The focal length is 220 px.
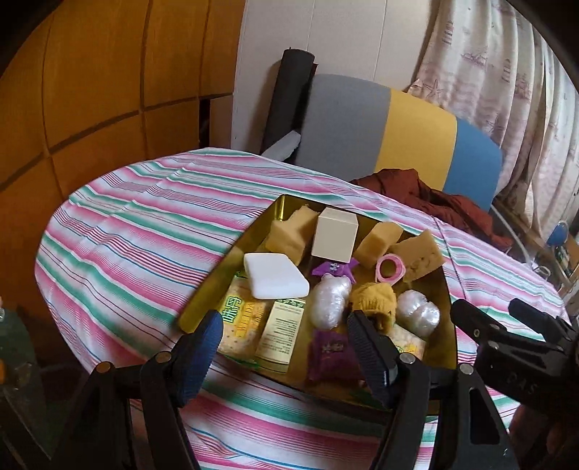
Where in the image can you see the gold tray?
(203,304)

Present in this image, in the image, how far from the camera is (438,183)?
864mm

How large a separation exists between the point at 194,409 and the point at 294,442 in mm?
96

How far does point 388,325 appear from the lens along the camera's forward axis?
0.196 m

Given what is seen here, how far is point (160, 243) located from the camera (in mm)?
307

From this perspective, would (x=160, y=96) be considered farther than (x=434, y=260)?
Yes

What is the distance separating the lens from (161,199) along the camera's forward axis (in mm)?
398

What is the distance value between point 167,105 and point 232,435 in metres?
0.979

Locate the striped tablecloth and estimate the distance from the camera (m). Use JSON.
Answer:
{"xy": [138, 231], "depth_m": 0.320}

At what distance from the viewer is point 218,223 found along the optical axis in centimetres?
35.8

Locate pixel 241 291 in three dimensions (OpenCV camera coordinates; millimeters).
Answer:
(-47, 42, 238)

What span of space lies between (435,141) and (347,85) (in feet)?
1.618

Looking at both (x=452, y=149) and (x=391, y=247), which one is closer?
(x=391, y=247)

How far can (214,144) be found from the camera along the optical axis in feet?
3.585

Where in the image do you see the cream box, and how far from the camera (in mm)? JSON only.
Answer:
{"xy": [335, 235], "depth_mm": 262}

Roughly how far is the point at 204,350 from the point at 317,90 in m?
1.116

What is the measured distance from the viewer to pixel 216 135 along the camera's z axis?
108.0 centimetres

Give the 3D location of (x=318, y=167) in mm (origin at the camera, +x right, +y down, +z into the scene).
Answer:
(162, -403, 996)

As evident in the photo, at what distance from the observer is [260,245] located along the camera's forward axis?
32.8 cm

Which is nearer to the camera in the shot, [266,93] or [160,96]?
[160,96]
